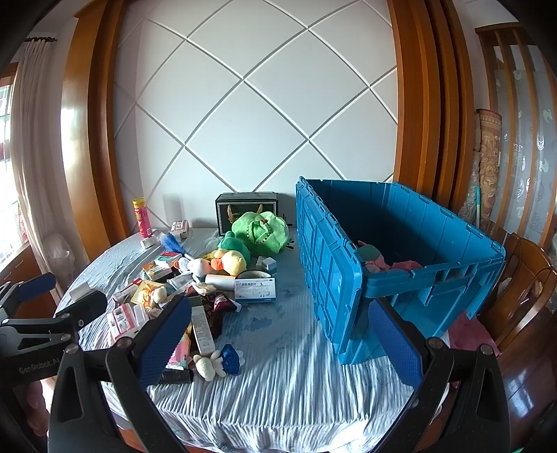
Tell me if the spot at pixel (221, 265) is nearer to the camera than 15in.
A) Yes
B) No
B) No
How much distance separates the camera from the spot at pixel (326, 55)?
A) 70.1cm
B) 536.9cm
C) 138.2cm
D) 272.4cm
A) 70.1cm
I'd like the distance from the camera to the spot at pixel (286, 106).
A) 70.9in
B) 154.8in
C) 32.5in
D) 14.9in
C) 32.5in
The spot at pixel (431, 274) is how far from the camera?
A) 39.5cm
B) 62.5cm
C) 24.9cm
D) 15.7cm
C) 24.9cm
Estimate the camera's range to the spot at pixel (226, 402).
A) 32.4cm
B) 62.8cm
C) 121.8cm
A) 32.4cm
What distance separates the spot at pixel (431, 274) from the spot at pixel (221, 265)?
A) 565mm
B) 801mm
A) 565mm
